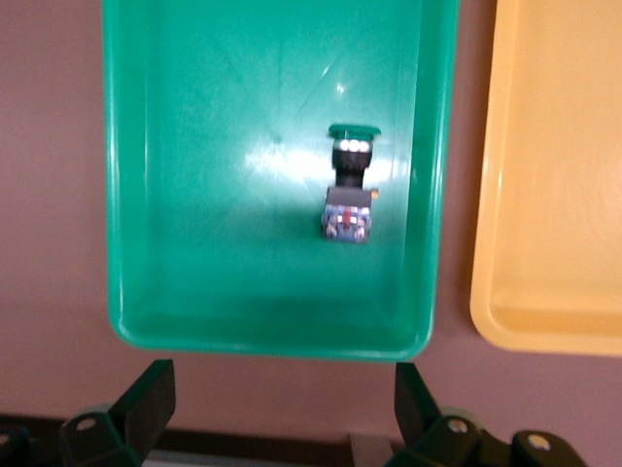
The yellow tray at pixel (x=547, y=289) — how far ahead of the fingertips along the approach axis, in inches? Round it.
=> 5 in forward.
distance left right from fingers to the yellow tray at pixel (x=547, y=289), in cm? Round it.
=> Probably 20 cm to the right.
